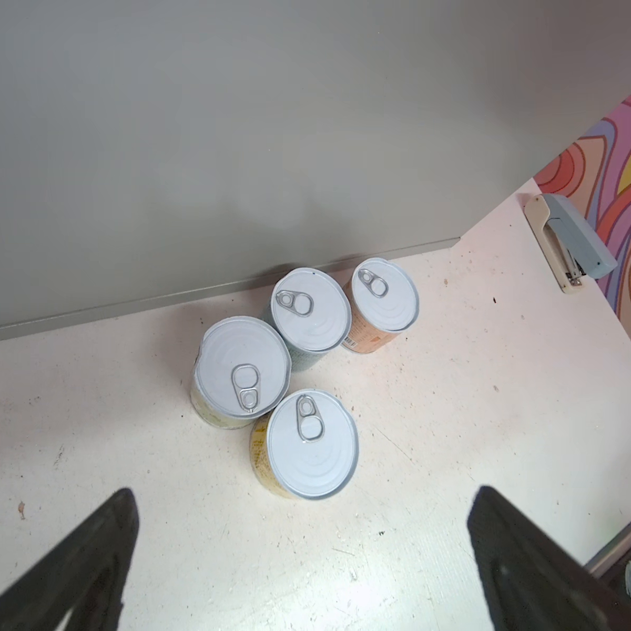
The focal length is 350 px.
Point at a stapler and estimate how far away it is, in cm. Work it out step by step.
Location: (574, 251)
Edges: (542, 194), (589, 276)
Apparent size = √((589 − 542)² + (276 − 194)²) = 95 px
Actual size ≈ 13.8 cm
Distance from the camera = focal length × actual size ÷ apparent size = 350 × 13.8 ÷ 95 = 50.8 cm
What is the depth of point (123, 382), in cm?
29.2
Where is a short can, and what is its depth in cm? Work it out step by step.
Location: (242, 364)
Edges: (194, 366), (288, 380)
Apparent size = √((288 − 194)² + (380 − 366)²) = 95 px
Actual size ≈ 7.1 cm
Distance from the camera = focal length × actual size ÷ apparent size = 350 × 7.1 ÷ 95 = 26.2 cm
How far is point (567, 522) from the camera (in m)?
0.389
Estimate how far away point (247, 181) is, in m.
0.220
